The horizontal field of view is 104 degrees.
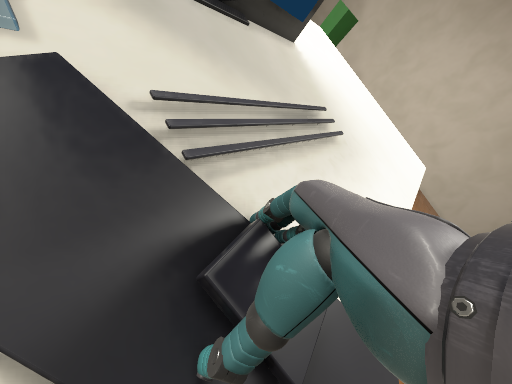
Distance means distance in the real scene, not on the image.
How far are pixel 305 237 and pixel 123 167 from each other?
0.459 ft

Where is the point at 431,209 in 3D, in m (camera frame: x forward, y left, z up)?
(3.785, -3.336, -0.333)

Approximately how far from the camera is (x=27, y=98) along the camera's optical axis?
132mm

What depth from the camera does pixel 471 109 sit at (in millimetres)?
3268

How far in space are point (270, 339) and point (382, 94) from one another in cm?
507.1

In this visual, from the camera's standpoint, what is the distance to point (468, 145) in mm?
3395

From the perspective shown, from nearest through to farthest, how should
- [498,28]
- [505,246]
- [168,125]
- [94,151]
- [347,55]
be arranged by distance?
[505,246], [94,151], [168,125], [498,28], [347,55]

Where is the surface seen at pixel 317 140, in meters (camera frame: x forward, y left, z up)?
(0.408, -0.126, 0.105)

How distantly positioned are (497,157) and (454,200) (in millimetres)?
886

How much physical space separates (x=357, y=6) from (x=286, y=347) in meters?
5.647

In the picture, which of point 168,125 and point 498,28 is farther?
point 498,28

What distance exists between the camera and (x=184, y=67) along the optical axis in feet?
0.881

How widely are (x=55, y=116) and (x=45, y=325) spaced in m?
0.129

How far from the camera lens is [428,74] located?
3.491 metres

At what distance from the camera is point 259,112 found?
0.327m

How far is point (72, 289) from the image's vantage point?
10.4 cm

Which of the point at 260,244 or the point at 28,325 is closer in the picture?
the point at 28,325

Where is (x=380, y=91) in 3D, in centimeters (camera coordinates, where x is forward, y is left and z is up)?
(399.9, -250.1, 201.9)

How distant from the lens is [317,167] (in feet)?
1.162

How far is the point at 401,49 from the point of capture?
143.16 inches

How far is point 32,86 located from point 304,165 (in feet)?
1.004

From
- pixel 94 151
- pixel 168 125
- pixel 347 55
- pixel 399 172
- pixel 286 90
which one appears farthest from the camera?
pixel 347 55

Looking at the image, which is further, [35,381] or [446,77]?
[446,77]
